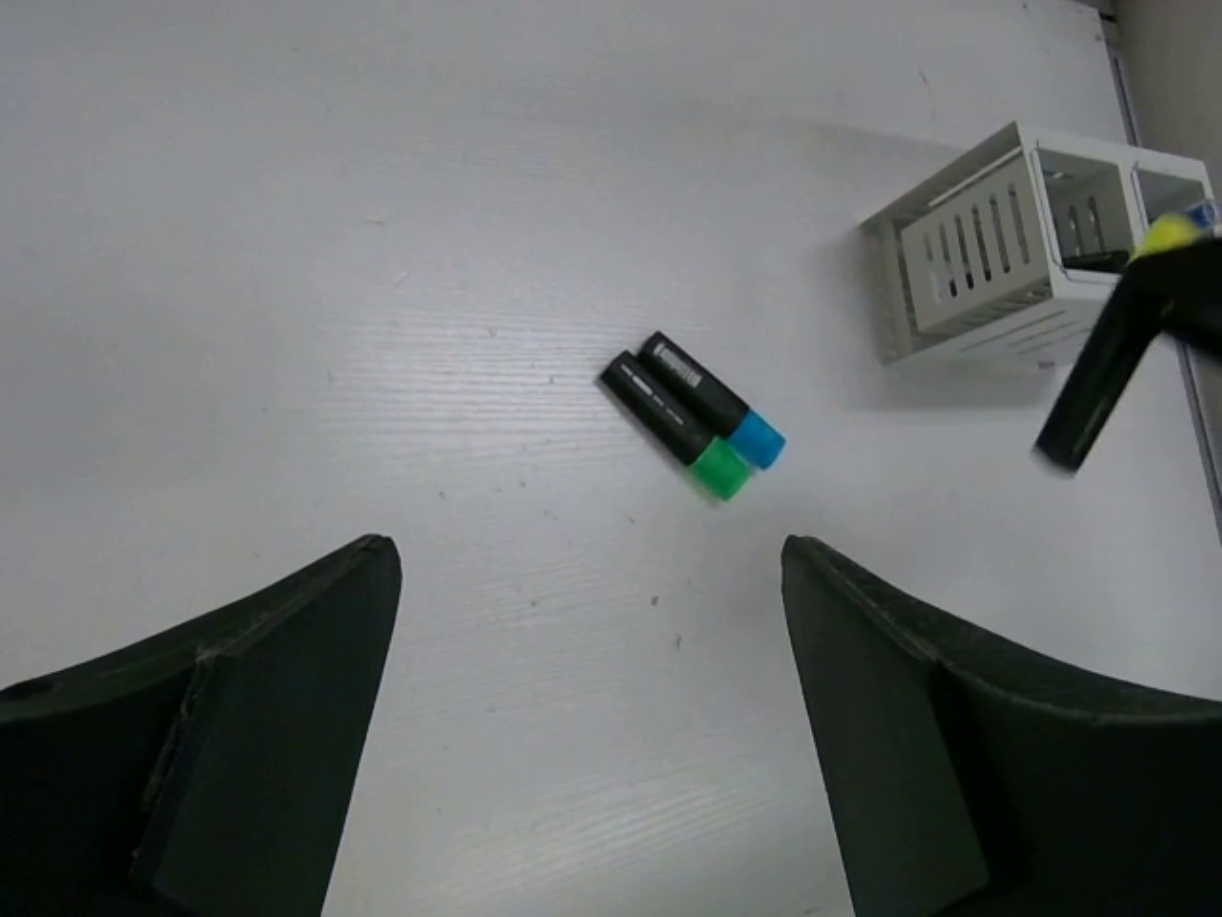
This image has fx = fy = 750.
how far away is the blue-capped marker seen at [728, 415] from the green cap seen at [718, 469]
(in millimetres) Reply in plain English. The blue-capped marker seen at [728, 415] lies at a distance from the green cap seen at [718, 469] of about 33 mm.
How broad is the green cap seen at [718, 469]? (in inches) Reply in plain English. A gripper closing on the green cap seen at [718, 469] needs an opening of about 1.2 in.
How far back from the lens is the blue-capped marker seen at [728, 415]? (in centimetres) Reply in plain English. Seen from the camera, the blue-capped marker seen at [728, 415] lies at a depth of 44.1 cm.
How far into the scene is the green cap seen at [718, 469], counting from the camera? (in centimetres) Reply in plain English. The green cap seen at [718, 469] appears at a camera distance of 43.4 cm.
